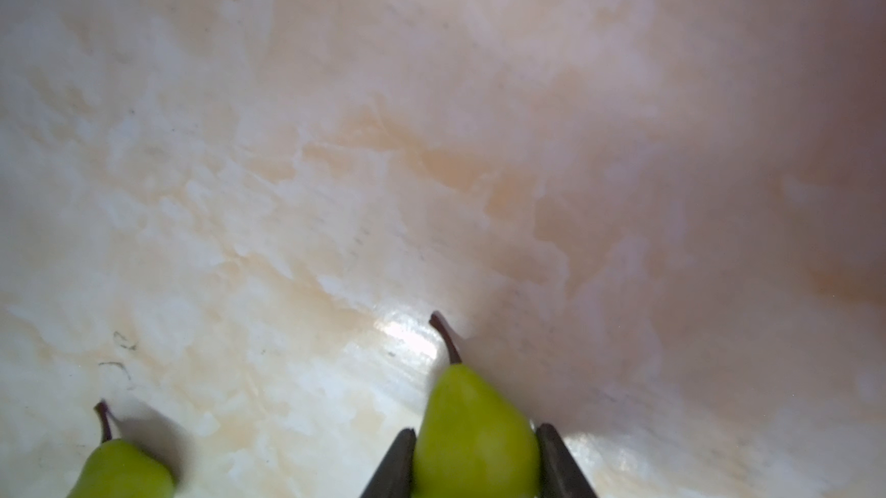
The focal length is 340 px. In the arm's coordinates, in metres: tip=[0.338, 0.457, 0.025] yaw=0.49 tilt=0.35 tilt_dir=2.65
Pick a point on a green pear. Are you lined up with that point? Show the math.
Green pear: pixel (472, 455)
Going straight down, the gripper lands at: (475, 446)
Gap right in the image ≈ 0.003 m
Gap up in the image ≈ 0.010 m (measured in the arm's xy plane; from this camera angle, the point appears below the landing spot)
Image right, in the arm's axes = (cos(yaw), sin(yaw)) = (cos(0.49), sin(0.49)) = (0.882, 0.471)
Image up, in the arm's axes = (-sin(yaw), cos(yaw)) = (-0.471, 0.882)
Move = gap right · image right + gap up · image up = 0.003 · (0.882, 0.471) + 0.010 · (-0.471, 0.882) = (-0.002, 0.010) m
Goal = tip + move = (0.338, 0.457) + (-0.002, 0.010) = (0.336, 0.467) m
Length of the move = √((-0.002)² + 0.010²) = 0.010 m
Lined up (within 0.02 m)? 0.010 < 0.02, so yes
